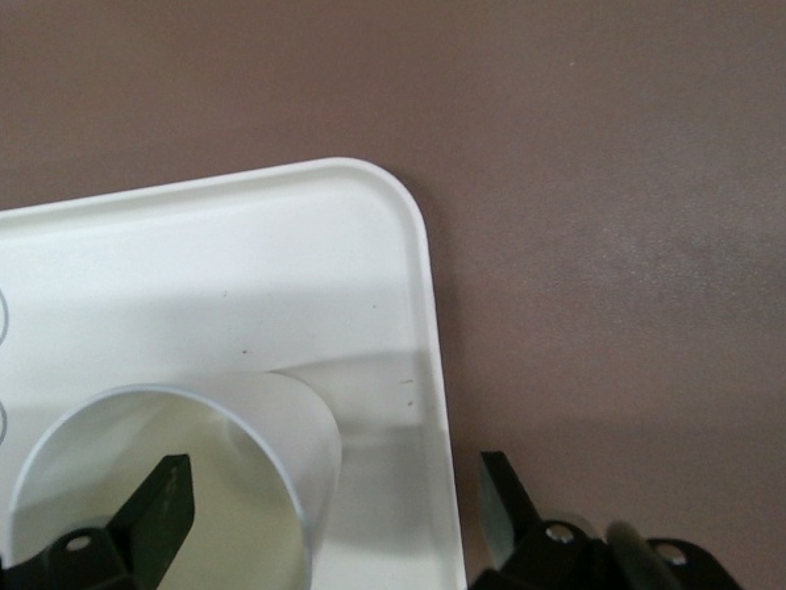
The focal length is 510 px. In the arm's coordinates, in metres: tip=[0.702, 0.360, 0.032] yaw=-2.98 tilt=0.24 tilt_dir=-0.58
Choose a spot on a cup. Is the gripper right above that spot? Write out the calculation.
Cup: pixel (257, 433)
Going straight down, the gripper lands at: (334, 462)
Gap right in the image ≈ -0.011 m
Gap up in the image ≈ 0.018 m
Image right, in the arm's axes = (cos(yaw), sin(yaw)) = (cos(-2.98), sin(-2.98)) = (-0.987, -0.161)
Image up, in the arm's axes = (-sin(yaw), cos(yaw)) = (0.161, -0.987)
Move = gap right * image right + gap up * image up = -0.011 * (-0.987, -0.161) + 0.018 * (0.161, -0.987) = (0.014, -0.016) m
Target = tip + move = (0.702, 0.360) + (0.014, -0.016) = (0.716, 0.344) m
Distance to move = sqrt(0.014^2 + (-0.016)^2) = 0.021 m
Lined up (within 0.02 m)? 0.021 >= 0.02, so no
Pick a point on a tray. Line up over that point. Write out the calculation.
Tray: pixel (290, 269)
Going straight down, the gripper lands at: (334, 462)
Gap right in the image ≈ -0.025 m
Gap up in the image ≈ 0.065 m
Image right, in the arm's axes = (cos(yaw), sin(yaw)) = (cos(-2.98), sin(-2.98)) = (-0.987, -0.161)
Image up, in the arm's axes = (-sin(yaw), cos(yaw)) = (0.161, -0.987)
Move = gap right * image right + gap up * image up = -0.025 * (-0.987, -0.161) + 0.065 * (0.161, -0.987) = (0.035, -0.060) m
Target = tip + move = (0.702, 0.360) + (0.035, -0.060) = (0.737, 0.300) m
Distance to move = sqrt(0.035^2 + (-0.060)^2) = 0.069 m
Lined up before moving (within 0.02 m)? 0.069 >= 0.02, so no
